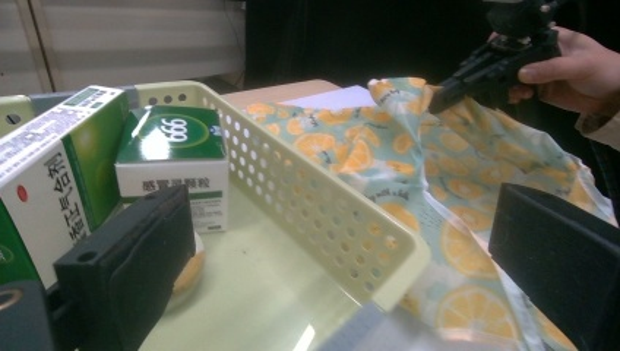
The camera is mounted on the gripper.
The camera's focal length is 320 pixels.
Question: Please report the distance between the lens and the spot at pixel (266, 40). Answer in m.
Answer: Estimated at 1.608 metres.

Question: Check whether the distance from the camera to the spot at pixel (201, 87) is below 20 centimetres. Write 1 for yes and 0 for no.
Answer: 0

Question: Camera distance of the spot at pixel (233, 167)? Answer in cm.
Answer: The spot at pixel (233, 167) sits about 32.8 centimetres away.

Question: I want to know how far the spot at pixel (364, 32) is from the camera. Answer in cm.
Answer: 117.6 centimetres or so.

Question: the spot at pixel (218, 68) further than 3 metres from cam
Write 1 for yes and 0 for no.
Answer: 0

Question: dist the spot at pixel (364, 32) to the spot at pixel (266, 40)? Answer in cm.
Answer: I'd say 62.6 centimetres.

